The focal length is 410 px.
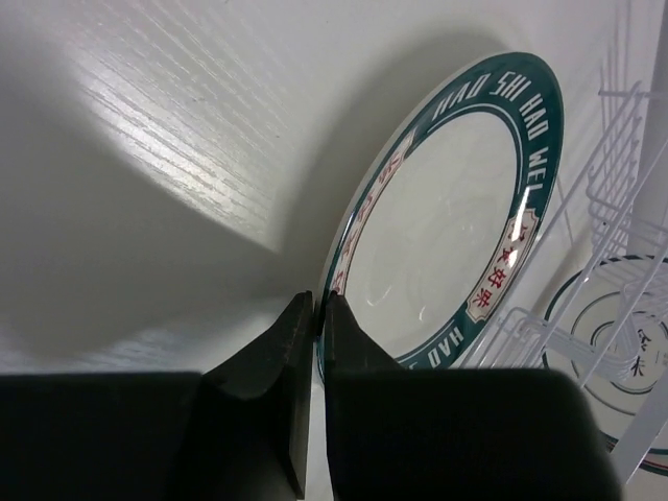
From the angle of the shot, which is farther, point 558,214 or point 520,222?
point 558,214

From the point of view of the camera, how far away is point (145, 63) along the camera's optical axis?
8.6 cm

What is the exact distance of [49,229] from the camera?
0.087 m

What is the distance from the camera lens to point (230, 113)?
10.3 cm

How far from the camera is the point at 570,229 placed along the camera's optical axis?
35.5 cm

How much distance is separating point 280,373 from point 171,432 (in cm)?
4.6

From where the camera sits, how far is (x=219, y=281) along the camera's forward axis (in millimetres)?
122

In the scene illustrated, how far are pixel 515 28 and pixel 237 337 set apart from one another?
0.167 meters

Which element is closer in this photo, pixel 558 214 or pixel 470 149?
pixel 470 149

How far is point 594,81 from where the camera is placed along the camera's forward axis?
0.828ft

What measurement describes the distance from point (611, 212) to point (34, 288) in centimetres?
49.5

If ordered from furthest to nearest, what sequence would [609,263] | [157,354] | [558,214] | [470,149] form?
[609,263], [558,214], [470,149], [157,354]

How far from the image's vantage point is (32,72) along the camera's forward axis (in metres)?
0.075

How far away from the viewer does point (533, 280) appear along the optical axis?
34.7 centimetres

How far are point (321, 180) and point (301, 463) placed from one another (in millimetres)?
82

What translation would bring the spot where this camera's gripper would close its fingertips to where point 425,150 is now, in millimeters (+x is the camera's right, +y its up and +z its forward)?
(40, 57, 8)

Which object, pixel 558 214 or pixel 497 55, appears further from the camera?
pixel 558 214

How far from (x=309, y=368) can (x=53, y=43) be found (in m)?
0.095

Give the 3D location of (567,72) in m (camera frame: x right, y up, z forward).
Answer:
(0.125, 0.097, 0.221)

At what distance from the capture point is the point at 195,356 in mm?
128

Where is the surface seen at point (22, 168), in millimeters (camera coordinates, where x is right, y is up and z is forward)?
(-62, 16, 80)

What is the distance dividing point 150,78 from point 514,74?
0.139m

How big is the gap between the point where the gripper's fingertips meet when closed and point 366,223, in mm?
34

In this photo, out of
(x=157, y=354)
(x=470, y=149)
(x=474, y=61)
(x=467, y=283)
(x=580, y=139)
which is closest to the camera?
(x=157, y=354)

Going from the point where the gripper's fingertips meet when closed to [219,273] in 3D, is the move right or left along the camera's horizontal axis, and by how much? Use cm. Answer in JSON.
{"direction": "left", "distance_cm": 2.8}

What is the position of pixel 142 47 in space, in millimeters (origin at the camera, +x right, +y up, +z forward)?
(-41, 42, 84)

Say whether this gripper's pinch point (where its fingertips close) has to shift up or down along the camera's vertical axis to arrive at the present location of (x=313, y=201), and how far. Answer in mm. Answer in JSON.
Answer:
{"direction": "up", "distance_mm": 35}
